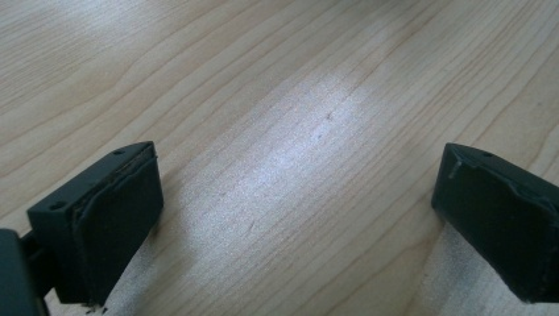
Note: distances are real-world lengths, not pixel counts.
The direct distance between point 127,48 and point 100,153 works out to 5.0 cm.
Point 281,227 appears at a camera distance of 9.5 cm.
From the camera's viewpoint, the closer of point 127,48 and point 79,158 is point 79,158.
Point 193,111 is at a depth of 11.1 cm.
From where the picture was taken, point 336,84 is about 11.7 cm away.
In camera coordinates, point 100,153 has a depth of 10.3 cm.
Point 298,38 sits 12.6 cm from the camera.
